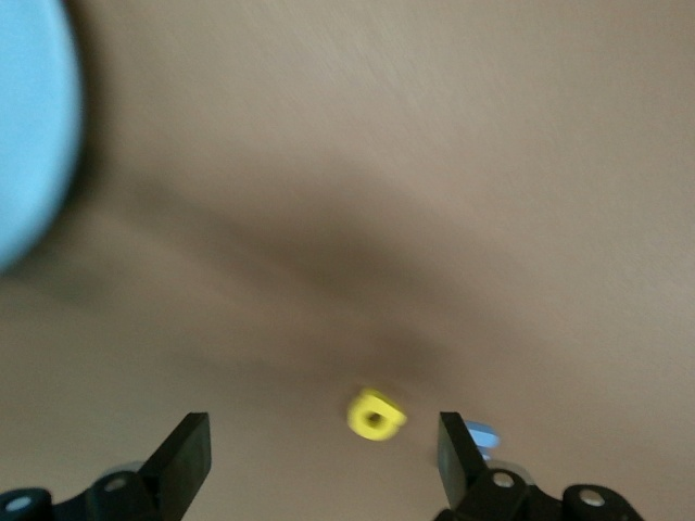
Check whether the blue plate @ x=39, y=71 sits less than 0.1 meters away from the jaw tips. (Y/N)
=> N.
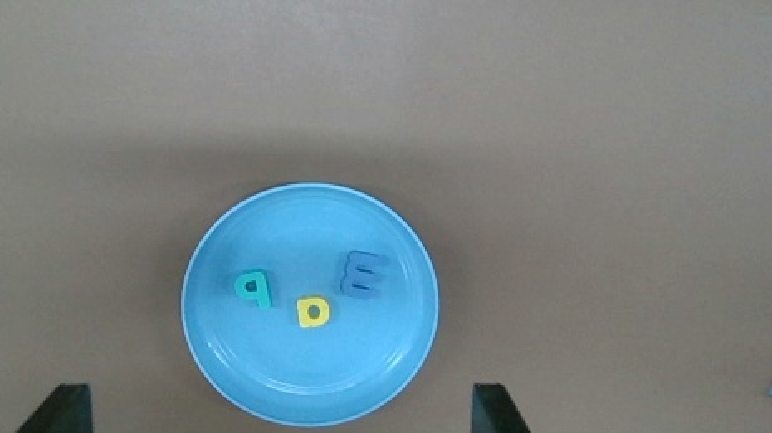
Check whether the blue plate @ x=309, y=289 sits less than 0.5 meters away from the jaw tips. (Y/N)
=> Y.
